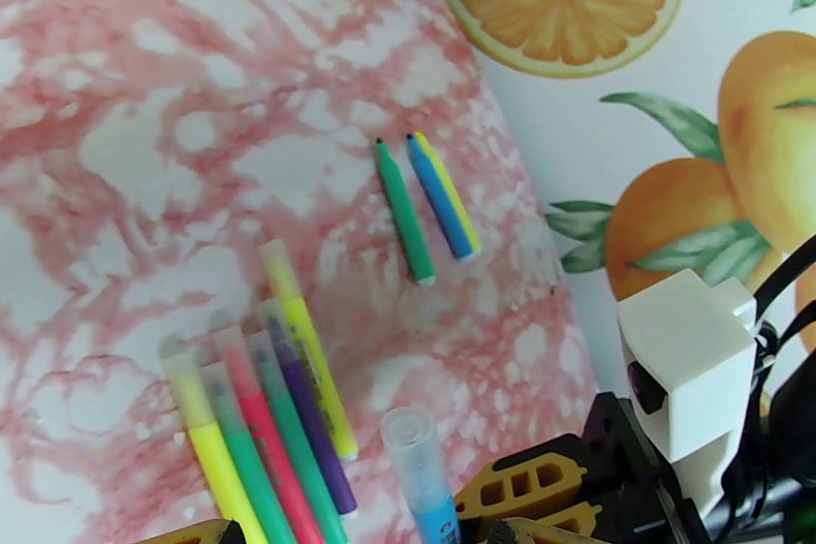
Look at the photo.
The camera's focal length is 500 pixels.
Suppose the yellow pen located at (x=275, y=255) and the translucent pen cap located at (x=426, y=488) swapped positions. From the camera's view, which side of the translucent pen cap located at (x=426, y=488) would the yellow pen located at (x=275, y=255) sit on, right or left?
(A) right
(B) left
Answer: (A) right
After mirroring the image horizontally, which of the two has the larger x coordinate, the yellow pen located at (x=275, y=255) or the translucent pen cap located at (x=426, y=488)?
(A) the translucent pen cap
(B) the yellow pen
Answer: (B) the yellow pen
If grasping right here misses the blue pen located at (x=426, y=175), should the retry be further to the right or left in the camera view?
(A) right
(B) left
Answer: (A) right
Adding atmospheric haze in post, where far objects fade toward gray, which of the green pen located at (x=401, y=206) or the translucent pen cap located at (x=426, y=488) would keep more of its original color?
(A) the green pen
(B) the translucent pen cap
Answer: (B) the translucent pen cap
